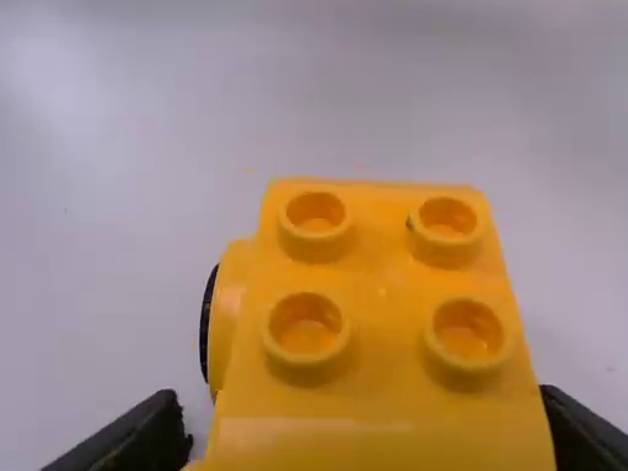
does the yellow block assembly at (x=373, y=386) fall within 80 millimetres of gripper tips
Yes.
